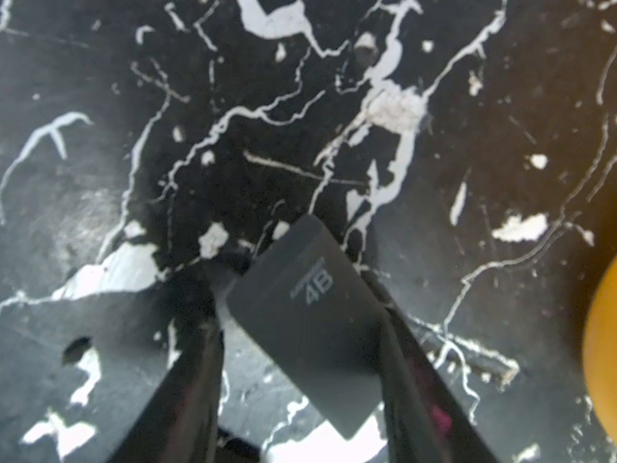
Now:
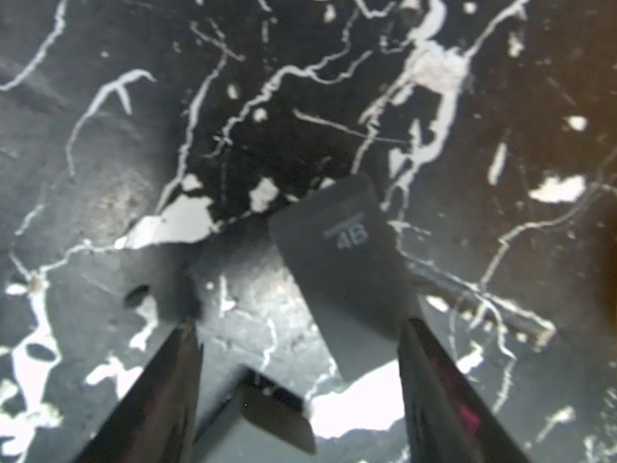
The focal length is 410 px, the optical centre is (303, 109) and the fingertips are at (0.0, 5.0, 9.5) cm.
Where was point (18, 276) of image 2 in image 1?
out of view
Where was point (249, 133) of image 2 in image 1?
[196, 177]
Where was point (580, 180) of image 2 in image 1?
[542, 218]
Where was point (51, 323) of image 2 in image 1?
out of view
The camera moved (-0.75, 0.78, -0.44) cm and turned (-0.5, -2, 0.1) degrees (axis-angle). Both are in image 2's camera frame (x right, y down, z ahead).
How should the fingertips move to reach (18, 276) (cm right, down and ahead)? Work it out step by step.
Same point in image 1: out of view, so can't triangulate
Depth ≈ 9.4 cm
Right of the camera ≈ -6.6 cm
Down from the camera ≈ 3.6 cm
From the fingertips = (right, down, depth) - fingertips = (-6.6, 3.6, 9.4) - (0.0, 5.0, 9.5) = (-6.6, -1.4, -0.1) cm
Between the fingers? no
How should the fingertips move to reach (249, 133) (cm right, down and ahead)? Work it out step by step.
Same point in image 1: (196, 177)
Lens distortion: small
Corrected for the turn = (196, 177) rotated by (0.5, 2, -0.1) degrees = (211, 173)
Shift in y = 173 - 133 = 40 px
Pixels from centre = 173 - 109 = 64 px
Depth = (focal length × move down - pixels from centre × move ahead) / shift = (410 × 0.78 - 64 × (-0.44)) / 40 = (319.8 - (-28.16)) / 40 = 347.96 / 40 = 8.7 cm
Right of the camera = (x - centre x) × depth / focal length = (249 - 303) × 8.7 / 410 = -1.1 cm
Down from the camera = (y - centre y) × depth / focal length = (133 - 109) × 8.7 / 410 = 0.5 cm
From the fingertips = (right, down, depth) - fingertips = (-1.1, 0.5, 8.7) - (0.0, 5.0, 9.5) = (-1.1, -4.5, -0.8) cm
Between the fingers? no
